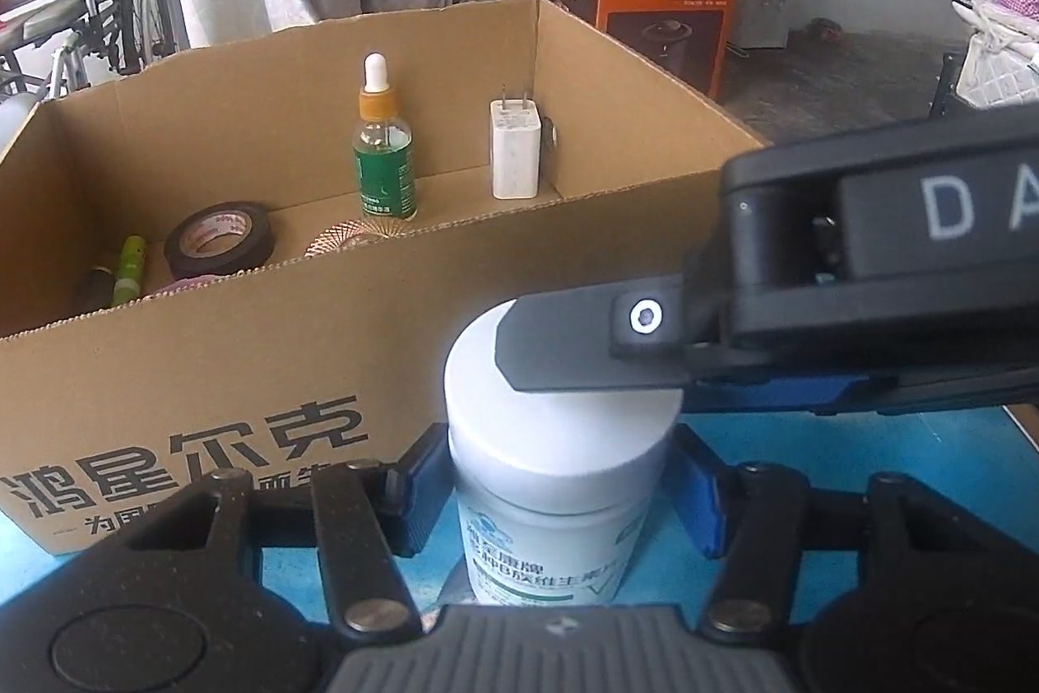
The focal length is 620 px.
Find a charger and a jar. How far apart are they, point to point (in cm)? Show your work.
Charger: at (516, 147), depth ≈ 36.8 cm
Jar: at (555, 522), depth ≈ 11.3 cm
Gap in the image plane ≈ 13.4 cm
Depth gap = 36.8 - 11.3 = 25.5 cm
Distance = sqrt(gap in the image plane^2 + depth gap^2) = sqrt(13.4^2 + 25.5^2) = 28.8 cm
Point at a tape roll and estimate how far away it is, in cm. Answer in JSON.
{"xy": [224, 238], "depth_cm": 32.7}
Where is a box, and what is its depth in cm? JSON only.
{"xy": [169, 382], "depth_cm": 15.3}
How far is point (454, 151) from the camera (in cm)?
40.2
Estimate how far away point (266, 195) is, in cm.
35.8
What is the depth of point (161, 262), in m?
0.320
